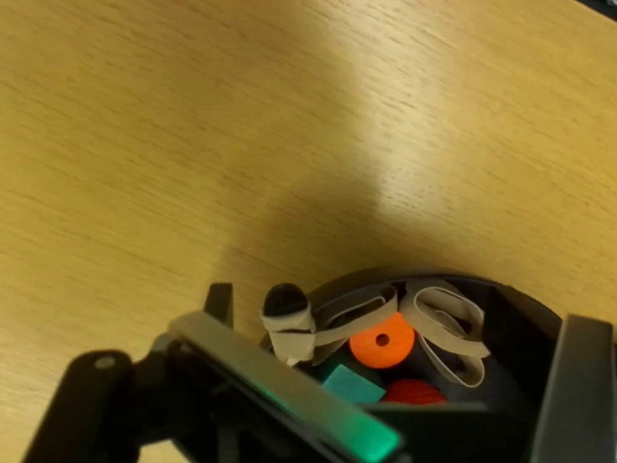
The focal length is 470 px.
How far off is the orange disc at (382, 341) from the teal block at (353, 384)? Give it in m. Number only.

0.027

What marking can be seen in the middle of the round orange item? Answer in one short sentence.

It has a small dark hole in its center.

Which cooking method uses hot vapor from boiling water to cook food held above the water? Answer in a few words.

Steaming

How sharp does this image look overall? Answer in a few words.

Soft and slightly blurry

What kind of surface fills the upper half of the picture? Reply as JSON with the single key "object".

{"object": "wooden tabletop"}

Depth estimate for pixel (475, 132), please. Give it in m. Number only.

0.247

